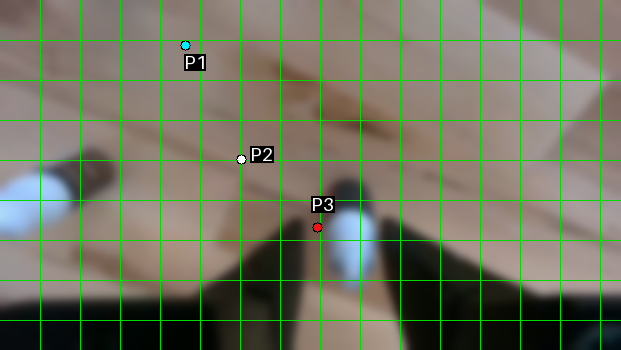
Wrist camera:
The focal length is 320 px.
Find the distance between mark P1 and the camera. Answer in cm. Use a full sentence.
The camera is separated from mark P1 by 10.9 cm.
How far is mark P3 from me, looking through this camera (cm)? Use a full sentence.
Relative to the camera, mark P3 sits at a depth of 13.6 cm.
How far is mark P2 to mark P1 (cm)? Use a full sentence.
The actual distance between mark P2 and mark P1 is close to 4.5 cm.
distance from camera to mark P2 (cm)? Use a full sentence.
Mark P2 appears at a camera distance of 12.6 cm.
